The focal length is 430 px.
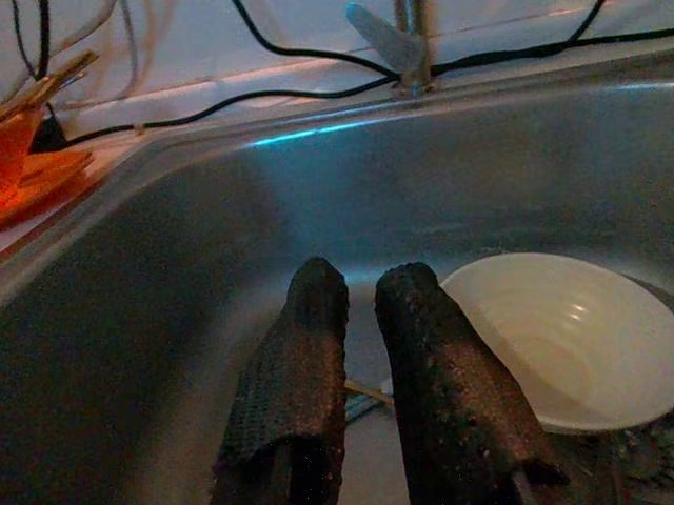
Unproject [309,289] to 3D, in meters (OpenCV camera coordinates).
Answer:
(-0.005, 0.009, 0.088)

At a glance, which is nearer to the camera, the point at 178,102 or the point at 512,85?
the point at 512,85

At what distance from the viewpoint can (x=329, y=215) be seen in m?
0.404

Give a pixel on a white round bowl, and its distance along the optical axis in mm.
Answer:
(573,343), 332 mm

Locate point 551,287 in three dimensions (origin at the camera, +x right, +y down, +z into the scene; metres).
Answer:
(0.183, 0.033, 0.350)

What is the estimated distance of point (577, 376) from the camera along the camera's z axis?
0.315 meters

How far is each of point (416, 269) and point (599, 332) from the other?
0.303 m

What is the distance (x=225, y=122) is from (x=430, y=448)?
0.417 meters

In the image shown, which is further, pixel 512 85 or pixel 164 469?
pixel 512 85

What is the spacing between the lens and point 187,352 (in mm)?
357

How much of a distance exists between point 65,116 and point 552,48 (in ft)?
1.679

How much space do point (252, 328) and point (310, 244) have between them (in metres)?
0.099

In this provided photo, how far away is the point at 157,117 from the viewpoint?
46.3cm

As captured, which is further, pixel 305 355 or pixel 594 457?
pixel 594 457

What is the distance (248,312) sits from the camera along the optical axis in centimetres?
41.5

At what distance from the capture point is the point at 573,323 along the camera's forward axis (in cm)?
33.7

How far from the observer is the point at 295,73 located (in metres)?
0.426

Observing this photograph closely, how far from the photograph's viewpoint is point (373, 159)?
14.71 inches
